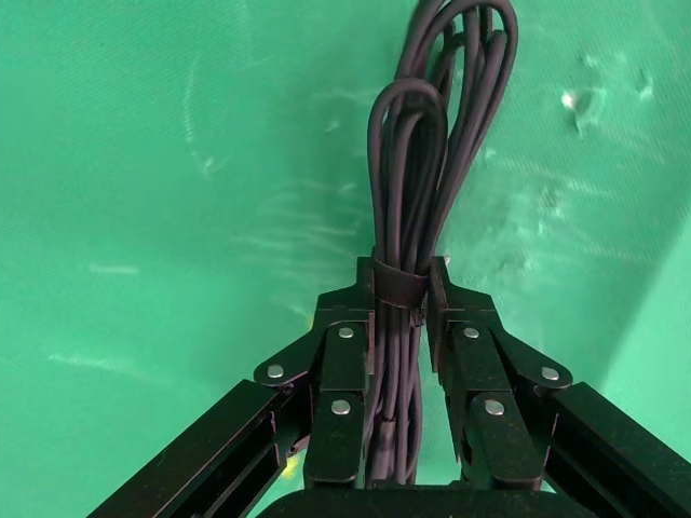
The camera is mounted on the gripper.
Operator: I need to know: is the spot at pixel (44,105) over 42 centimetres from the camera? Write 1 for yes and 0 for no.
Robot: 0
Operator: I need to know: is the spot at pixel (522,287) over 9 centimetres from the camera? Write 1 for yes and 0 for no.
Robot: 1
Operator: I need to know: is the spot at pixel (612,285) over 8 centimetres from the camera? Write 1 for yes and 0 for no.
Robot: 1
